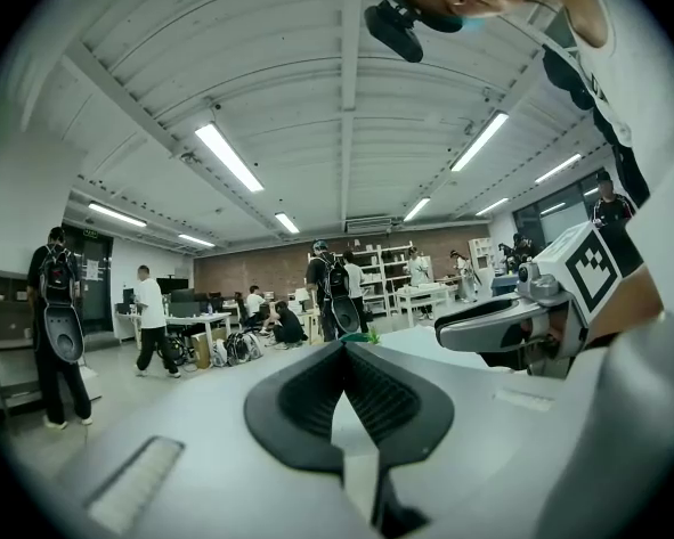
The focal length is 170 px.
Question: Distance from camera: which is greater, the point at 188,343 or the point at 209,165?
Answer: the point at 188,343

Question: Along the viewing direction, how far away is the point at 246,116?
Answer: 1.28 m

Question: How far back from the lens is the point at 243,242?
Answer: 4.72 m

Question: The point at 250,335 closer than 2 m to the lens?
Answer: no

Question: Now find how far the point at 249,201 is from the point at 243,242.
Answer: 2.10 m

Question: From where this photo was taken, how far away is the point at 249,201?
Answer: 2.98 m

Question: The point at 225,133 — depth?
Answer: 1.41 m

Question: what's the real distance the point at 188,343 to the point at 225,133
Answer: 3.51 m

